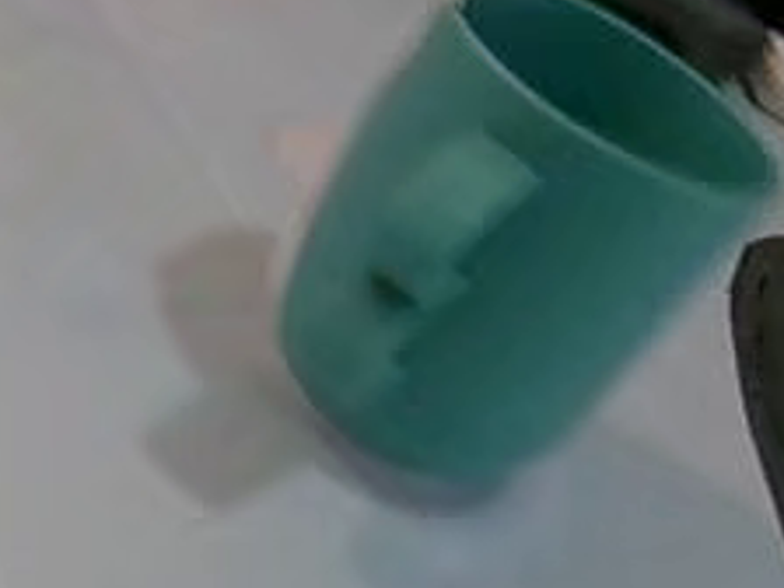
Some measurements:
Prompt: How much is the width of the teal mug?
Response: 2.8 in.

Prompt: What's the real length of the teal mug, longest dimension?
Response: 4.5 in.

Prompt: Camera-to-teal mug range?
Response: 10.5 in.

